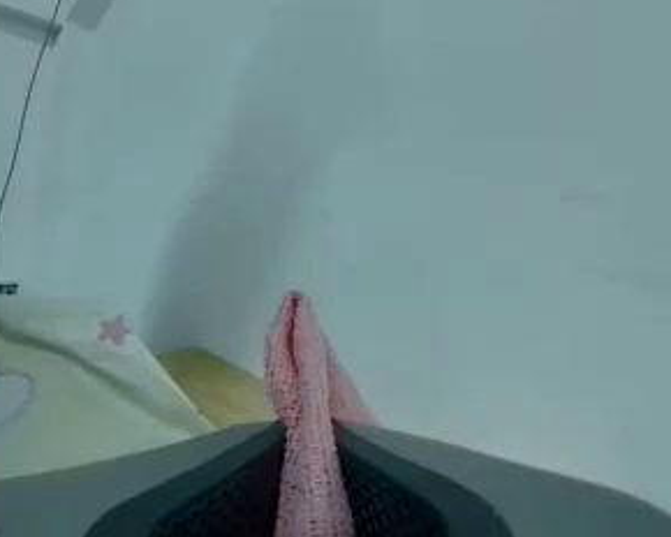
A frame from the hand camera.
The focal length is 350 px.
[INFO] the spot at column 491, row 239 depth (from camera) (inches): 13.2
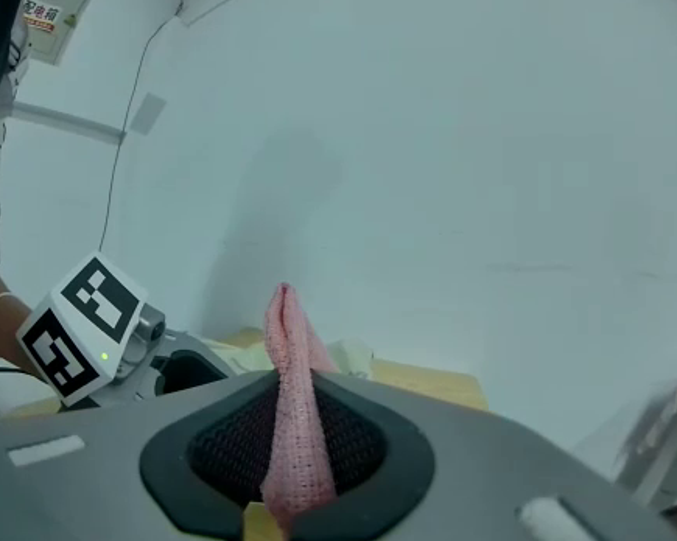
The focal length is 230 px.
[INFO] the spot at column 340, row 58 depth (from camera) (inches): 20.3
